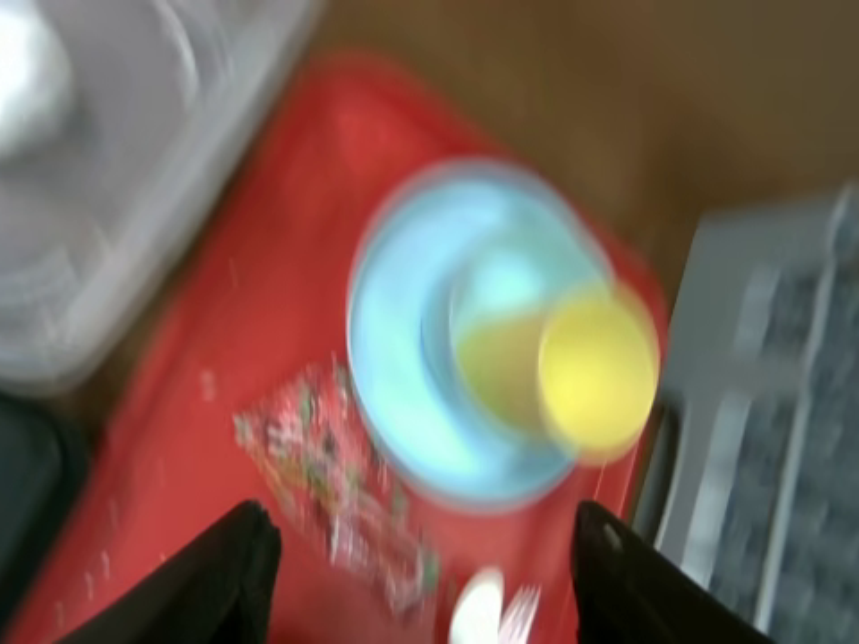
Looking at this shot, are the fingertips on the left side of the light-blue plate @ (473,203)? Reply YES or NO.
YES.
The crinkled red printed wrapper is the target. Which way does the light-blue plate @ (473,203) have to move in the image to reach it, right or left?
Left.
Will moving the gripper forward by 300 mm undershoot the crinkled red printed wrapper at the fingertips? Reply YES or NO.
NO.
